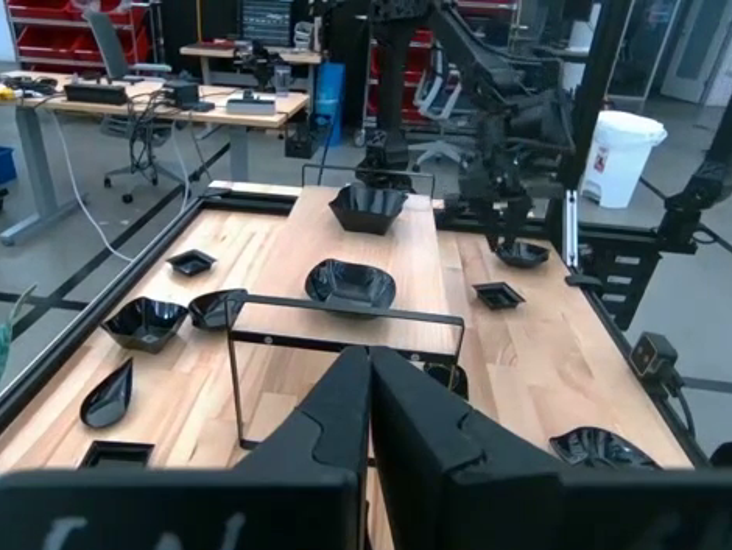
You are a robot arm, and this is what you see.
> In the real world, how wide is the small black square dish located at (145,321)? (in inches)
roughly 3.3 in
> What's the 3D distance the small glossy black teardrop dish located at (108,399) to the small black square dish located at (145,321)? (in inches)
roughly 5.4 in
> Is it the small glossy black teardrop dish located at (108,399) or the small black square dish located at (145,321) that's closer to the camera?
the small glossy black teardrop dish
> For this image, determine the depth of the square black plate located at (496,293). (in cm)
roughly 79.9 cm
